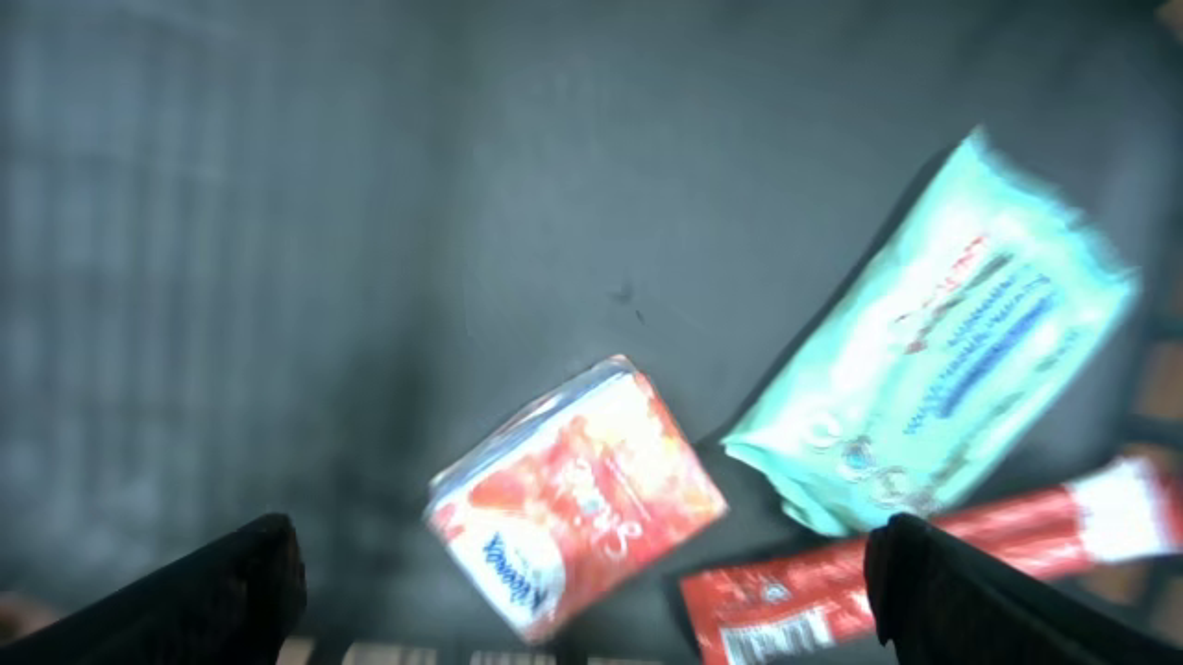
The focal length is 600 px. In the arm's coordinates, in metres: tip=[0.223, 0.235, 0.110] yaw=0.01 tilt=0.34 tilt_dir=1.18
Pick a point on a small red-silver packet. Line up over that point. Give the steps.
Small red-silver packet: at (581, 492)
Going straight down, the gripper lands at: (555, 421)
Offset right in the image ~ 0.008 m
Offset up in the image ~ -0.020 m
Image right, in the arm's axes = (cos(yaw), sin(yaw)) = (cos(0.01), sin(0.01)) = (1.000, 0.010)
Image up, in the arm's axes = (-sin(yaw), cos(yaw)) = (-0.010, 1.000)
Move = offset right * image right + offset up * image up = 0.008 * (1.000, 0.010) + (-0.020) * (-0.010, 1.000) = (0.008, -0.020) m
Target = tip + move = (0.223, 0.235) + (0.008, -0.020) = (0.231, 0.215) m
Length of the move = sqrt(0.008**2 + (-0.020)**2) = 0.022 m
Already lined up (within 0.02 m)? 0.022 >= 0.02, so no
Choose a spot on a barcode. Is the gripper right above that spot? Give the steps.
Barcode: at (795, 636)
Going straight down, the gripper lands at: (555, 421)
Offset right in the image ~ 0.074 m
Offset up in the image ~ -0.070 m
Image right, in the arm's axes = (cos(yaw), sin(yaw)) = (cos(0.01), sin(0.01)) = (1.000, 0.010)
Image up, in the arm's axes = (-sin(yaw), cos(yaw)) = (-0.010, 1.000)
Move = offset right * image right + offset up * image up = 0.074 * (1.000, 0.010) + (-0.070) * (-0.010, 1.000) = (0.075, -0.069) m
Target = tip + move = (0.223, 0.235) + (0.075, -0.069) = (0.298, 0.166) m
Length of the move = sqrt(0.075**2 + (-0.069)**2) = 0.102 m
Lined up (within 0.02 m)? 0.102 >= 0.02, so no
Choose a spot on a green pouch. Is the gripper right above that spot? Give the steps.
Green pouch: at (991, 294)
Going straight down, the gripper lands at: (555, 421)
Offset right in the image ~ 0.135 m
Offset up in the image ~ 0.035 m
Image right, in the arm's axes = (cos(yaw), sin(yaw)) = (cos(0.01), sin(0.01)) = (1.000, 0.010)
Image up, in the arm's axes = (-sin(yaw), cos(yaw)) = (-0.010, 1.000)
Move = offset right * image right + offset up * image up = 0.135 * (1.000, 0.010) + 0.035 * (-0.010, 1.000) = (0.135, 0.036) m
Target = tip + move = (0.223, 0.235) + (0.135, 0.036) = (0.358, 0.271) m
Length of the move = sqrt(0.135**2 + 0.036**2) = 0.140 m
Lined up (within 0.02 m)? 0.140 >= 0.02, so no
